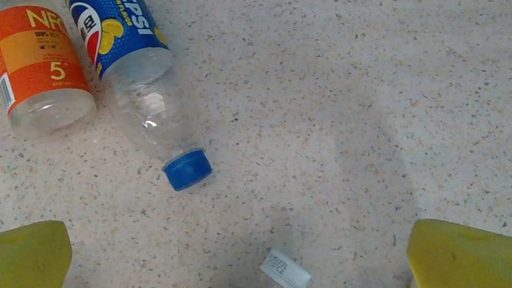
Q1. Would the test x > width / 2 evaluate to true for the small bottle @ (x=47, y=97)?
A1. no

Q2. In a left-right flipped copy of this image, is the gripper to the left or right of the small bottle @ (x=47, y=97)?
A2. left

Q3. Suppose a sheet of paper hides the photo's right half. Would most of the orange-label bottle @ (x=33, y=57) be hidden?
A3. no

